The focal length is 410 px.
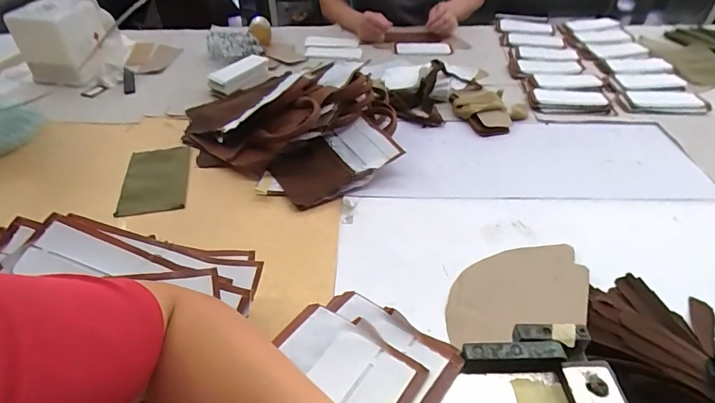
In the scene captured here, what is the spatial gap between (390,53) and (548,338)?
1055mm

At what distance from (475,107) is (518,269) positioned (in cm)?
42.2

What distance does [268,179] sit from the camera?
0.75 meters

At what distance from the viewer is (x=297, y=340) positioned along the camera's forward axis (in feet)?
1.19

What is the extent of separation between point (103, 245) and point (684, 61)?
129.7 cm

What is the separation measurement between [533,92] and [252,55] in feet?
2.31

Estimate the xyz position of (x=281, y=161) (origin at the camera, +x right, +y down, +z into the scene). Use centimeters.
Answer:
(-14.3, -7.6, 77.8)

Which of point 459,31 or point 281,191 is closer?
point 281,191

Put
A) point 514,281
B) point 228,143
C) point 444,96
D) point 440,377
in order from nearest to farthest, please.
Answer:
1. point 440,377
2. point 514,281
3. point 228,143
4. point 444,96

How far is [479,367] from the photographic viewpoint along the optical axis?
33.7cm

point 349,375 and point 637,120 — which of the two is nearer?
point 349,375

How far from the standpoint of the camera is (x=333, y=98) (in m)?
0.78

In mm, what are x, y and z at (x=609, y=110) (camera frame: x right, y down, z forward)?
(550, -198, 898)

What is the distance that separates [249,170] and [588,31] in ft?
3.31

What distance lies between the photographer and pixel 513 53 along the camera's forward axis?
1118mm

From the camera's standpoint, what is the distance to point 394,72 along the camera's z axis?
0.98 m

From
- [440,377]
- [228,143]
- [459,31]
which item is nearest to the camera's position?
[440,377]

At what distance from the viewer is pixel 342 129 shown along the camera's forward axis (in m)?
0.84

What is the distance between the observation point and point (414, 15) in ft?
4.83

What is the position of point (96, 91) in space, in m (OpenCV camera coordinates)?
(-0.636, -0.268, 1.003)

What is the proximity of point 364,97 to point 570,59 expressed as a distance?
59.9cm

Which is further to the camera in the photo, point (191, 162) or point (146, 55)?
point (146, 55)

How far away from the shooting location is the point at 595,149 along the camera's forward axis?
80.9 centimetres
